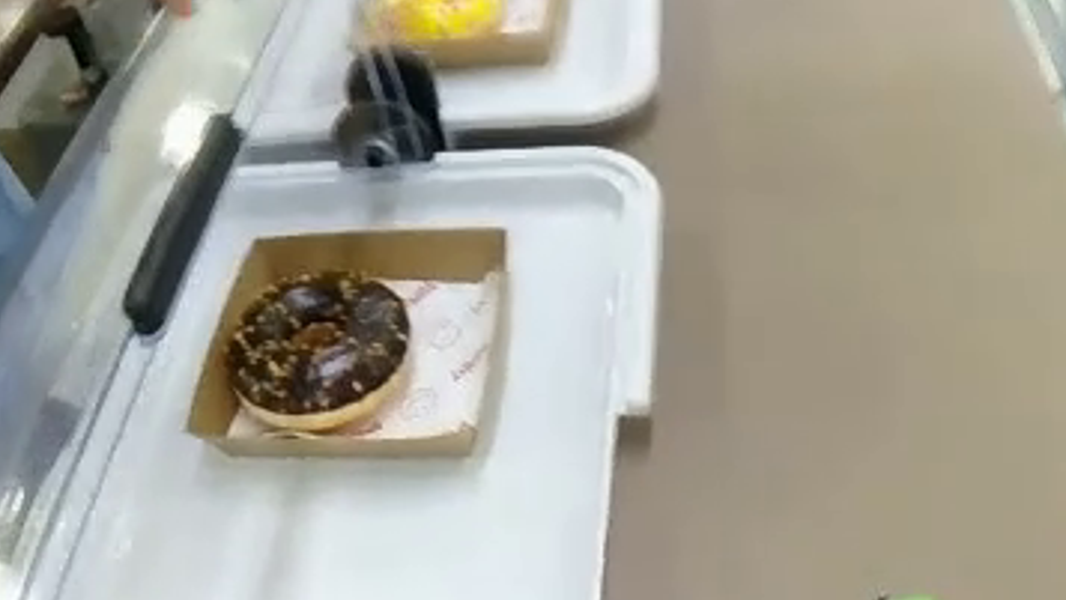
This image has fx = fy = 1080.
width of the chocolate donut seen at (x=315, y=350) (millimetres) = 91
